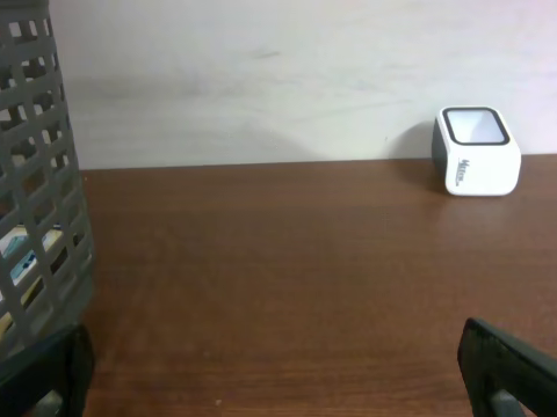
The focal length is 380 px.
When you look at this picture and think about how far things are from the camera, which would you say is nearer, the spot at pixel x=215, y=286 or the spot at pixel x=218, y=211? Answer in a sentence. In this photo, of the spot at pixel x=215, y=286 and the spot at pixel x=218, y=211, the one closer to the camera is the spot at pixel x=215, y=286.
Length of the straight line joining the spot at pixel x=404, y=102 and the spot at pixel x=215, y=286 (mm)? Answer in a sentence. The segment joining the spot at pixel x=404, y=102 and the spot at pixel x=215, y=286 has a length of 408 millimetres.
is the spot at pixel x=447, y=162 nearer to camera compared to the spot at pixel x=168, y=114 Yes.
Give me the direct distance from the spot at pixel x=168, y=114 to the spot at pixel x=218, y=211. In mm, please. Answer in a sentence. The real-world distance between the spot at pixel x=168, y=114 and the spot at pixel x=218, y=211 is approximately 211 millimetres.
Estimate how far from the lens the spot at pixel x=348, y=19 is. In mm, please. Answer in a sentence. The distance from the camera to the spot at pixel x=348, y=19 is 526 millimetres.
The spot at pixel x=404, y=102 — depth (mm)? Answer in a sentence. The z-distance from the camera to the spot at pixel x=404, y=102 is 579 millimetres.
How far away does the spot at pixel x=349, y=169 sit from the point where this was shot (mm)? Answer in a sentence. Relative to the camera, the spot at pixel x=349, y=169 sits at a depth of 595 millimetres.
How far do you reckon the spot at pixel x=447, y=162 is from the spot at pixel x=348, y=19 (mm)? Answer in a sentence. A string stretched from the spot at pixel x=447, y=162 to the spot at pixel x=348, y=19 would measure 242 millimetres.
